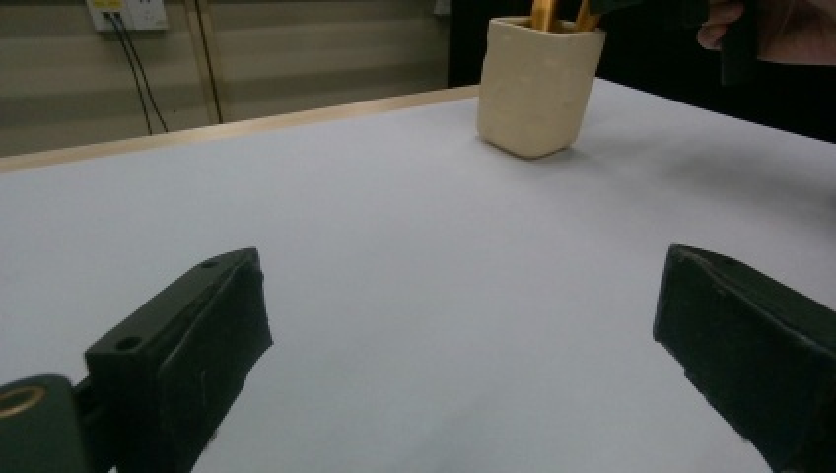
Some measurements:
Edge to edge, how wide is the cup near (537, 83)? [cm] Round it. Close to 9 cm.
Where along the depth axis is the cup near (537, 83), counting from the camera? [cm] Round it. It's 35 cm away.
